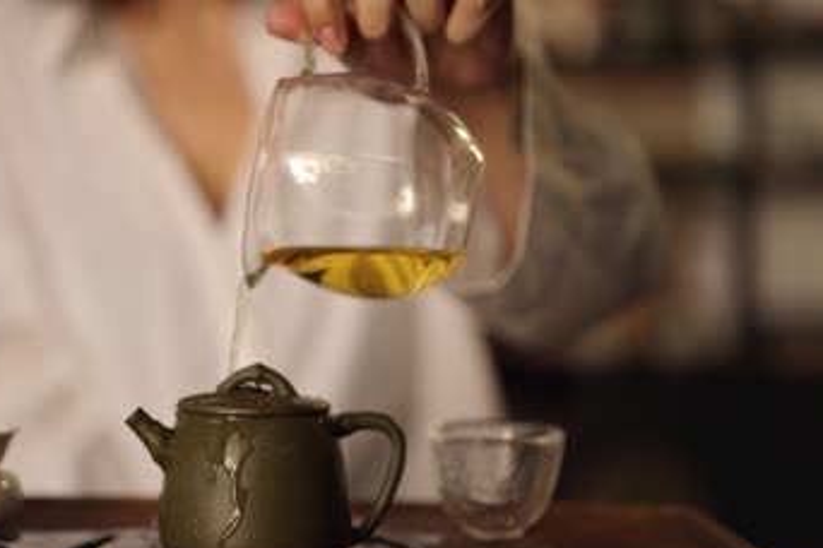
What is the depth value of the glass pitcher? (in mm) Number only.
1198
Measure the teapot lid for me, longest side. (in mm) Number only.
71
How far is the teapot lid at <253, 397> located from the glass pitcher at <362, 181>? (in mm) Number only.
143
